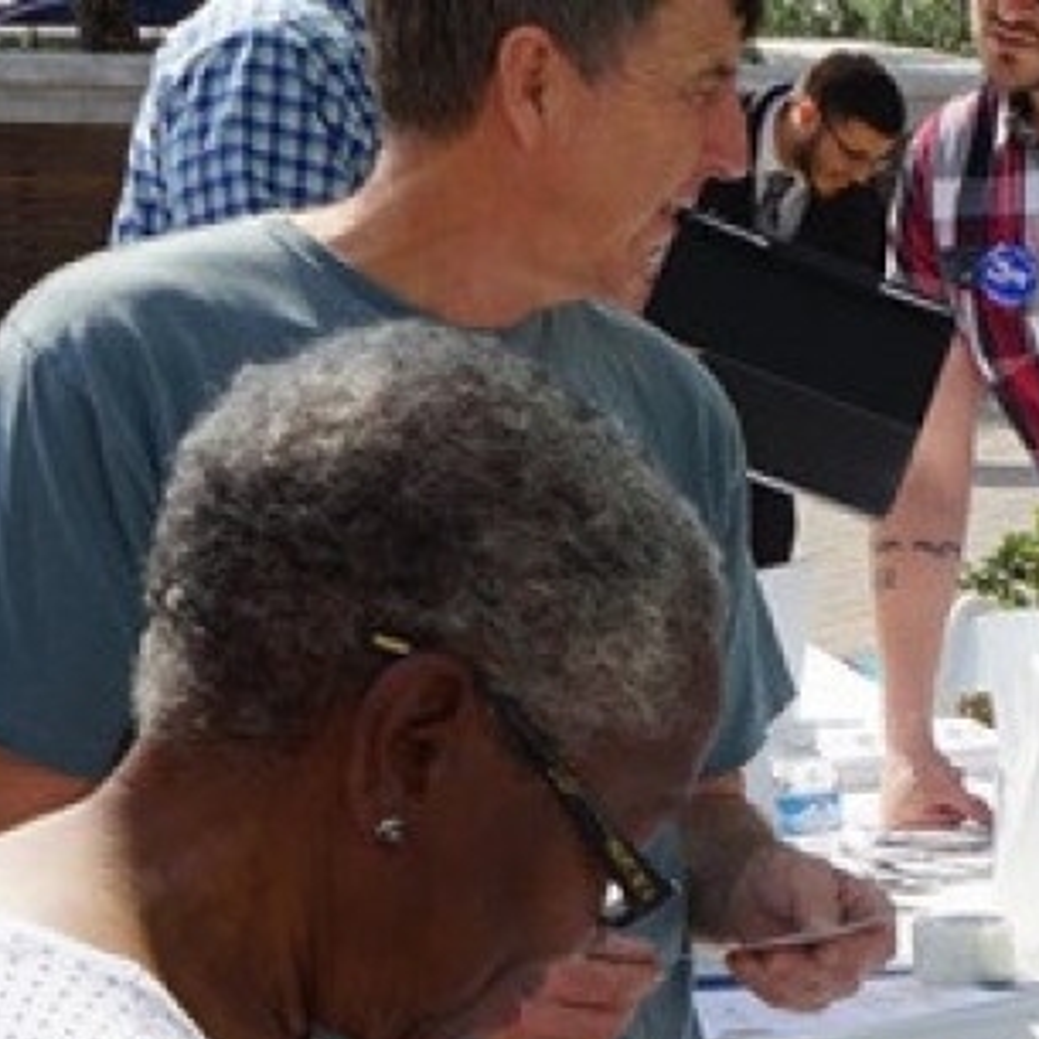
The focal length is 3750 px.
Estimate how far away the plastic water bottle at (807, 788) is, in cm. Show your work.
Opposite edges: (799, 725), (804, 838)
Real size ≈ 12.8 cm
Size in the image = sqrt((804 - 799)^2 + (838 - 725)^2) = 113 px
Depth = focal length * real size / size in the image = 3750 * 12.8 / 113 = 424.8 cm
